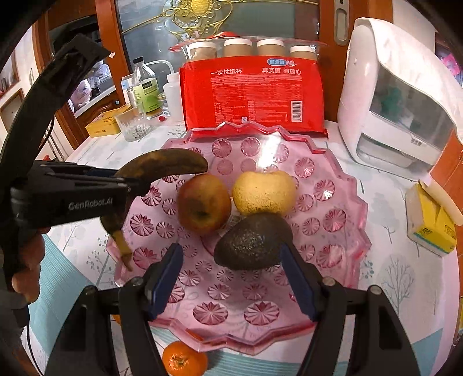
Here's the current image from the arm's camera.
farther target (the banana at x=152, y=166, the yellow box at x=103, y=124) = The yellow box.
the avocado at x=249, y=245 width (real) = 7 cm.
